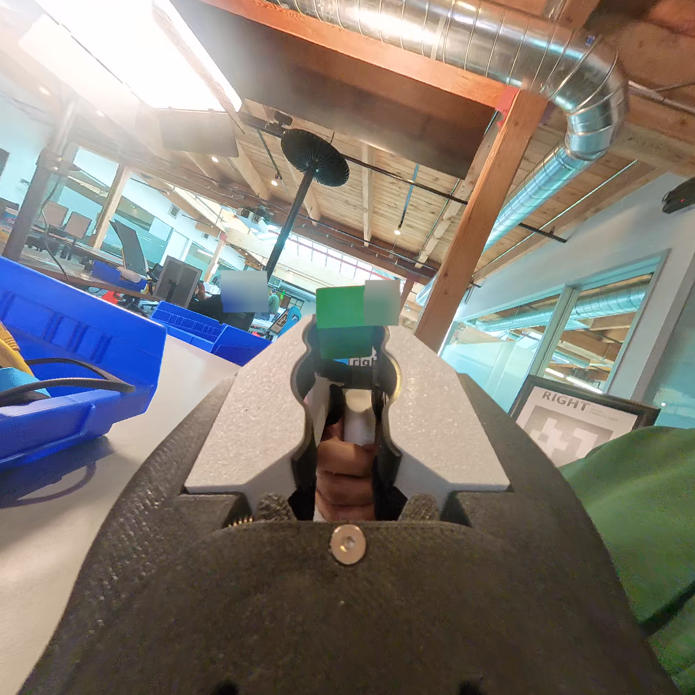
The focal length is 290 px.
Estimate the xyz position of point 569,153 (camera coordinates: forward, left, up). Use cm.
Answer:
(178.5, -135.9, 118.9)

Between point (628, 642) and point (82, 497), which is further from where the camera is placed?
point (82, 497)

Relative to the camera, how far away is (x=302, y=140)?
4.942 ft

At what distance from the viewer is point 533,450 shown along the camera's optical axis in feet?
0.232

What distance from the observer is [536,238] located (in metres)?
3.865

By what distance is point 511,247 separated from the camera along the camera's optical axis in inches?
181.22

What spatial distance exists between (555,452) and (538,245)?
4133 millimetres

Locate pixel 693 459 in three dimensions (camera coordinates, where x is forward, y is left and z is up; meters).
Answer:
(0.264, -0.313, -0.102)

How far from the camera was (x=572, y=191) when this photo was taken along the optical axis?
3133mm

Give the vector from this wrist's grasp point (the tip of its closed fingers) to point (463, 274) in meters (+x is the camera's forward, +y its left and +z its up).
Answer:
(1.631, -0.707, 0.428)

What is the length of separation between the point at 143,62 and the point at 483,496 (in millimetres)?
801

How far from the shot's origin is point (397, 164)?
380.6 centimetres

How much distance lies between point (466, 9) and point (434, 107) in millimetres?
621

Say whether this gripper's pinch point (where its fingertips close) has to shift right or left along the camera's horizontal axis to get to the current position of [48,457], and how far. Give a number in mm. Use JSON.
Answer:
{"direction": "left", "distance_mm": 207}

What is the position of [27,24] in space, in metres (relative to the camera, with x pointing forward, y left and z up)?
(3.191, 3.504, 3.536)

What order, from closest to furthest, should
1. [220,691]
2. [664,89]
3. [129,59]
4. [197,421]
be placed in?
[220,691] < [197,421] < [129,59] < [664,89]

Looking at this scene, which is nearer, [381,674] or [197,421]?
[381,674]

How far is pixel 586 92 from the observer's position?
144.1cm

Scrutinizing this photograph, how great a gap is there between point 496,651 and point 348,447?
0.538ft

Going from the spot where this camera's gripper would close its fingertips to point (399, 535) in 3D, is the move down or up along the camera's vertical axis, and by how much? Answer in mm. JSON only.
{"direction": "down", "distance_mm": 49}

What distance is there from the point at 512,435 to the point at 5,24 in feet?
21.427

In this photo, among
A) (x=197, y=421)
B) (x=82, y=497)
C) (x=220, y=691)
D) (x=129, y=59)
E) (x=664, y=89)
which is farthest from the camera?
(x=664, y=89)

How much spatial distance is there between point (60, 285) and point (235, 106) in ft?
1.612

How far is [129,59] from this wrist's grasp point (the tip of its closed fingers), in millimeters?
727

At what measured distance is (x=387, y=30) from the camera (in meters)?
1.536

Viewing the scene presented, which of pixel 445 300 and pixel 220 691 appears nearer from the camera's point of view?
pixel 220 691

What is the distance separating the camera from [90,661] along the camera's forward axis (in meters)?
0.039
